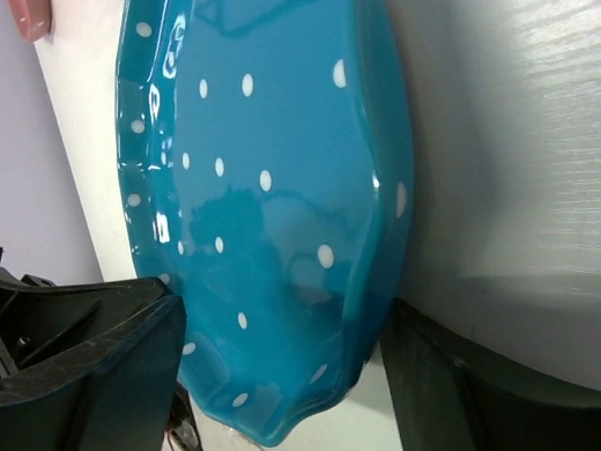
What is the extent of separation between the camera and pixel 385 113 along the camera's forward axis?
0.354 feet

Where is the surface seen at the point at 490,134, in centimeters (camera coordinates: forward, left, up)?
(10.6, -4.3, 2.1)

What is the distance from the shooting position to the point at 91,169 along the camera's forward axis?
1.749 feet

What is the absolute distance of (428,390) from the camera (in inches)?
3.84

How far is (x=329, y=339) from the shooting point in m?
0.150

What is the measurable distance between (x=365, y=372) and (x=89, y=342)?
0.348 ft

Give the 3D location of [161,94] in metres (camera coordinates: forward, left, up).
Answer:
(0.222, 0.068, 0.064)

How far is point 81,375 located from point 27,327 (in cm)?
19.4

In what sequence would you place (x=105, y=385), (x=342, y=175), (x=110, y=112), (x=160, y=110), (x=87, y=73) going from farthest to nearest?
(x=87, y=73), (x=110, y=112), (x=160, y=110), (x=342, y=175), (x=105, y=385)

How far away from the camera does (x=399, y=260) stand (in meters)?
0.118

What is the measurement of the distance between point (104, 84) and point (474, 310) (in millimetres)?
364

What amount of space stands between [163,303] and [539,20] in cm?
11.5

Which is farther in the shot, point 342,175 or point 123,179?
point 123,179

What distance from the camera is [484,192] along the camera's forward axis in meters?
0.111

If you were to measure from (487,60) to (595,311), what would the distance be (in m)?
0.058

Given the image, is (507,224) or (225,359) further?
(225,359)

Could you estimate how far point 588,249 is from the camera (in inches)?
3.71

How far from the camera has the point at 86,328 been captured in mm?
228

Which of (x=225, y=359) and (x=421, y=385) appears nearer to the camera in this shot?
(x=421, y=385)

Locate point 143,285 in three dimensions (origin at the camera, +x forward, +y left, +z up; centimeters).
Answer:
(22.8, 8.0, -3.0)

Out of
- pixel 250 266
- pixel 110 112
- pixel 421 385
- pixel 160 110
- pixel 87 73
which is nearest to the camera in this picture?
pixel 421 385

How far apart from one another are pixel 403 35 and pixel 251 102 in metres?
0.063

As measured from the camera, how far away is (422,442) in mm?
101
